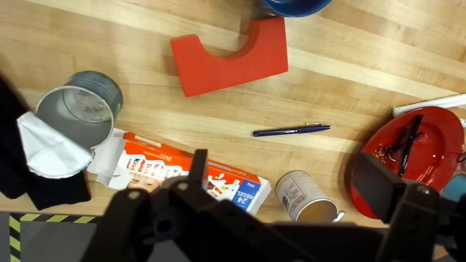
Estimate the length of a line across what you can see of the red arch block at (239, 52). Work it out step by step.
True span ≈ 14.9 cm
Edge pixels: (177, 68), (285, 42)
Span in pixels = √((285 − 177)² + (68 − 42)²) = 111 px
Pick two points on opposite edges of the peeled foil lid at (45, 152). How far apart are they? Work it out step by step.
True span ≈ 5.0 cm
Edge pixels: (33, 172), (59, 132)
Span in pixels = √((59 − 33)² + (172 − 132)²) = 48 px
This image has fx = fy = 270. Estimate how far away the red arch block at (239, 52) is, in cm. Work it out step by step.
Depth = focal length × true span ÷ span in pixels = 270 × 14.9 ÷ 111 = 36.2 cm
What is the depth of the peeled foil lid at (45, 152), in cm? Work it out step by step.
Depth = focal length × true span ÷ span in pixels = 270 × 5.0 ÷ 48 = 28.1 cm
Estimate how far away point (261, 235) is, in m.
0.079
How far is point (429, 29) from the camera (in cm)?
45.1
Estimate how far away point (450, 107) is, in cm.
51.8
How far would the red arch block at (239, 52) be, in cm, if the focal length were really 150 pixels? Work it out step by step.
Depth = focal length × true span ÷ span in pixels = 150 × 14.9 ÷ 111 = 20.1 cm
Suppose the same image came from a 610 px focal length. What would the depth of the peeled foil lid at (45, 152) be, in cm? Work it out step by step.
Depth = focal length × true span ÷ span in pixels = 610 × 5.0 ÷ 48 = 63.5 cm
